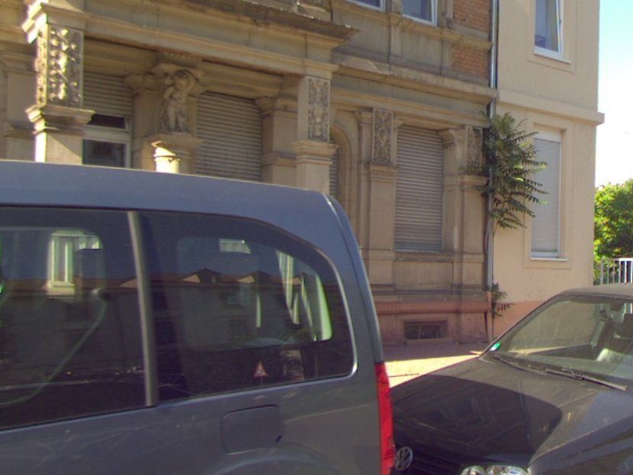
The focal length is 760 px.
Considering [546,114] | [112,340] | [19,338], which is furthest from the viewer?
[546,114]

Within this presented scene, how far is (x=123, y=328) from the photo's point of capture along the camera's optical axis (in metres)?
2.15

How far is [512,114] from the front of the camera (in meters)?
13.5

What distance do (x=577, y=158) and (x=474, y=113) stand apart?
2820 millimetres

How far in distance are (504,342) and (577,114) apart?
10815mm

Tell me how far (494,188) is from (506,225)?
81 centimetres

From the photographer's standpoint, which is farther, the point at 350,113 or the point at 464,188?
the point at 464,188

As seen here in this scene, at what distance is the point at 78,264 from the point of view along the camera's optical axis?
208 cm

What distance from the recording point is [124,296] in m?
2.18

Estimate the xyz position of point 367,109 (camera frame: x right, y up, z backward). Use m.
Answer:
(0.84, 1.92, -12.00)

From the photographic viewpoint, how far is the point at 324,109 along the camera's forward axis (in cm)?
1027

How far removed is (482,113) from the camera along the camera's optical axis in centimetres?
1313

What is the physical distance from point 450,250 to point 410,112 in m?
2.39

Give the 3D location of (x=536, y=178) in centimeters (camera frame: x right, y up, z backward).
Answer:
(421, 110, -1409)

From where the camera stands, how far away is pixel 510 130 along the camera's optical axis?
42.8ft

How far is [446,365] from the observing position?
4.63 m

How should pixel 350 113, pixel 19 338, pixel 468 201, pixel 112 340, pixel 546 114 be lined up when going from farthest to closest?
pixel 546 114, pixel 468 201, pixel 350 113, pixel 112 340, pixel 19 338

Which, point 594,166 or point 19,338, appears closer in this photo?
point 19,338

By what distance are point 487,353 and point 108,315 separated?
3127mm

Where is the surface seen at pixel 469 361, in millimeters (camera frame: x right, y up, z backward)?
(944, -726, -4548)

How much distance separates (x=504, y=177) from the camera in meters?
13.3

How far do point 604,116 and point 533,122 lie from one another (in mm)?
1998

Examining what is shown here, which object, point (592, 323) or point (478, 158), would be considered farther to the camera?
point (478, 158)
